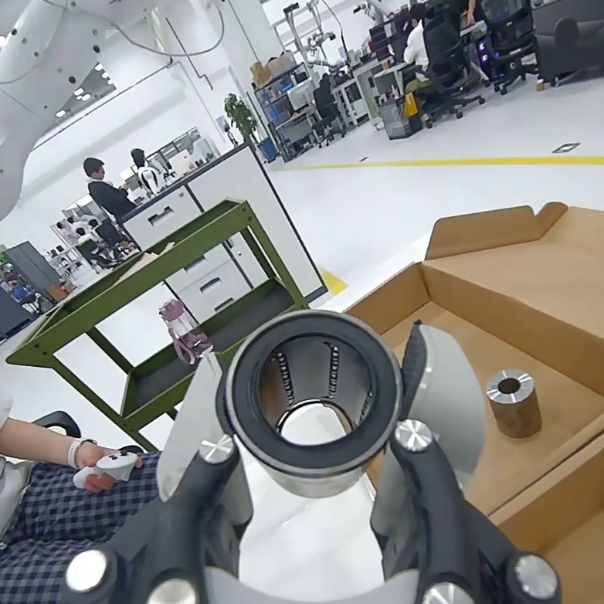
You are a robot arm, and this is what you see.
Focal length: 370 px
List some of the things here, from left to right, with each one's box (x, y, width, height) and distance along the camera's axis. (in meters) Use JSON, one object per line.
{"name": "green metal cart", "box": [8, 200, 299, 251], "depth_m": 1.230}
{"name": "small metal knob", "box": [65, 549, 44, 45], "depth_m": 0.067}
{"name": "green potted plant", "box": [224, 93, 32, 51], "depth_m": 5.665}
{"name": "black office chair", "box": [313, 76, 33, 72], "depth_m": 5.605}
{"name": "small metal knob", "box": [395, 419, 38, 34], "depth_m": 0.088}
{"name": "black office chair", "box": [417, 12, 68, 116], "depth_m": 3.760}
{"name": "metal cylinder", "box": [486, 369, 55, 70], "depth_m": 0.297}
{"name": "small metal knob", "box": [514, 555, 44, 45], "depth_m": 0.066}

